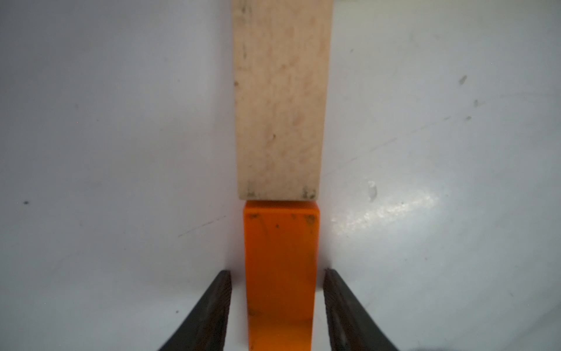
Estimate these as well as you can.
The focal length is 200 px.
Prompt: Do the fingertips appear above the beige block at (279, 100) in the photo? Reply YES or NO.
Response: NO

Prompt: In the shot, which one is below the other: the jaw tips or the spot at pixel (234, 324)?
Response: the spot at pixel (234, 324)

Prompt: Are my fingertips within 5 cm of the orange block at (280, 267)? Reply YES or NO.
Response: YES

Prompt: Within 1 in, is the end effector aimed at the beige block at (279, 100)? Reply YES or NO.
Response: NO

